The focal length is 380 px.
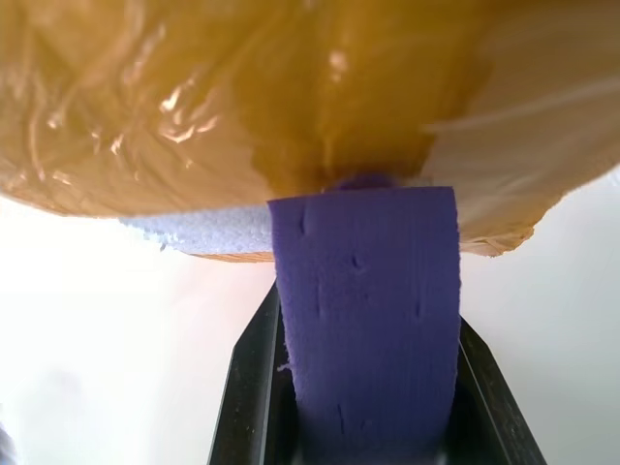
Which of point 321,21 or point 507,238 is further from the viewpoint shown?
point 507,238

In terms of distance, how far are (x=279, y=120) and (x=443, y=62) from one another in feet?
0.072

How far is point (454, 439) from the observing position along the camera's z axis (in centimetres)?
6.3

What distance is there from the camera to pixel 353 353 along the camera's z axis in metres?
0.056

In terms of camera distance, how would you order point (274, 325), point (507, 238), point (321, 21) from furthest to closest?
1. point (507, 238)
2. point (274, 325)
3. point (321, 21)

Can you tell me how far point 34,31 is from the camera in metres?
0.052

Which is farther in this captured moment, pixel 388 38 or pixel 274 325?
pixel 274 325

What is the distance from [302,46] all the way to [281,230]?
0.024m

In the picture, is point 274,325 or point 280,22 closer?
point 280,22

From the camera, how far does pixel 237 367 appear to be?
6.4cm

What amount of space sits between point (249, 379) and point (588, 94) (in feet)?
0.209

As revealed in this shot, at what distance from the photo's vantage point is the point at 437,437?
0.061 meters

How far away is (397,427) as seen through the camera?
5.9 cm

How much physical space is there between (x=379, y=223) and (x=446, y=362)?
0.024m

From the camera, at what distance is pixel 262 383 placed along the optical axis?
2.39 inches

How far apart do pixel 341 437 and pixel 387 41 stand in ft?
0.185

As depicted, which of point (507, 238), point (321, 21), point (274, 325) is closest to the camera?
point (321, 21)

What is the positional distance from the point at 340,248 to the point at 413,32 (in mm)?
28

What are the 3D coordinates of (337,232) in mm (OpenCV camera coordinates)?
(4, 0, 54)

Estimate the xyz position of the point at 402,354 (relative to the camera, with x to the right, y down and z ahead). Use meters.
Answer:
(0.014, 0.018, 0.057)

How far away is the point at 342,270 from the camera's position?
55mm

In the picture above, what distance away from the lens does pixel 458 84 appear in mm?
48

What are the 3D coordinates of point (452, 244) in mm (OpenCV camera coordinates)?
(21, 2, 55)
